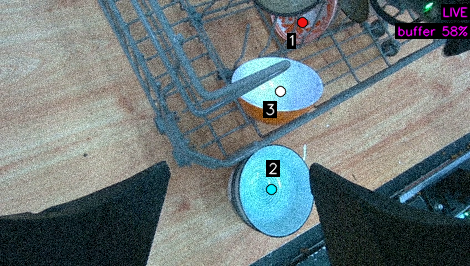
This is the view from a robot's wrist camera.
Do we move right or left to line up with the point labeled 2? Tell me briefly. Right.
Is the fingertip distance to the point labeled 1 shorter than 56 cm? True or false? true
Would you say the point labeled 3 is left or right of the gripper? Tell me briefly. Right, that's it.
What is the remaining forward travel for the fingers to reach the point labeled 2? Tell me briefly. Roughly 7.9 cm ahead of the tips.
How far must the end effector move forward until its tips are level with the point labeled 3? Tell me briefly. The point labeled 3: 17.2 cm.
